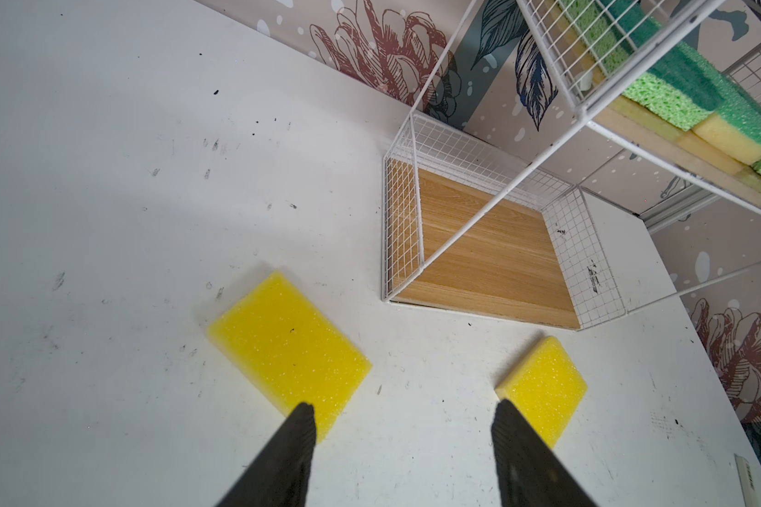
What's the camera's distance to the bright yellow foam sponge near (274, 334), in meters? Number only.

0.243

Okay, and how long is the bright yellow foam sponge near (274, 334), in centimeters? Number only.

11.3

